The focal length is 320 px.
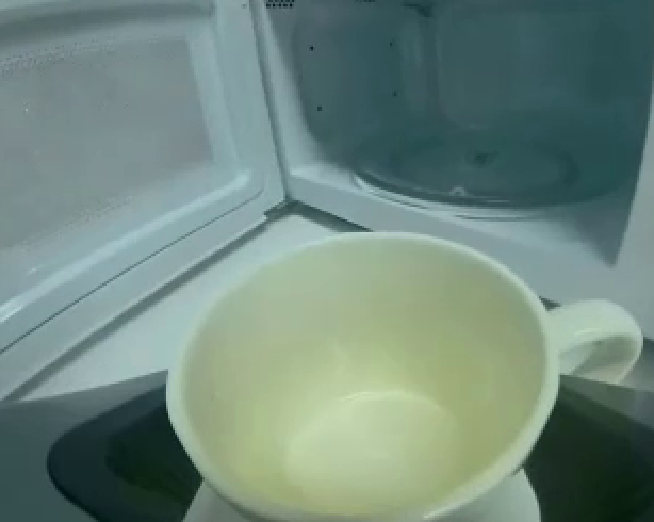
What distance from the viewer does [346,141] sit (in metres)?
0.35

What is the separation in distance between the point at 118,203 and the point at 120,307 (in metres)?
0.08

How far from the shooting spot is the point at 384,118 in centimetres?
38.0

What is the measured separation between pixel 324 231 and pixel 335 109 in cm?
14.2

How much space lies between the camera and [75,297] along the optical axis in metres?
0.20

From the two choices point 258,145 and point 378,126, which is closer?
point 258,145

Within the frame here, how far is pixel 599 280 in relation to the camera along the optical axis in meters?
0.13

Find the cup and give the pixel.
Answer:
(358, 410)

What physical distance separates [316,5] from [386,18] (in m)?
0.11

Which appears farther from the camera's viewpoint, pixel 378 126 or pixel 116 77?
pixel 378 126

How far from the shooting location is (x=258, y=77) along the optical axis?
0.27m

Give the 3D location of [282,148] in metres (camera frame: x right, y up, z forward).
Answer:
(-0.046, 0.111, 0.308)

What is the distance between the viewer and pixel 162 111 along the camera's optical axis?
0.23 m

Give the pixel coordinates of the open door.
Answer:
(33, 154)

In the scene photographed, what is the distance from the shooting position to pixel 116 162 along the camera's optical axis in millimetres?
211

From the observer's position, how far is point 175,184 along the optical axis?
0.25m

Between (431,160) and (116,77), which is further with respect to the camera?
(431,160)

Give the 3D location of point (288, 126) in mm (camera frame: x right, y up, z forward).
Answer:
(-40, 131, 301)

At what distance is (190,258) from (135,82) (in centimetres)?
14.5
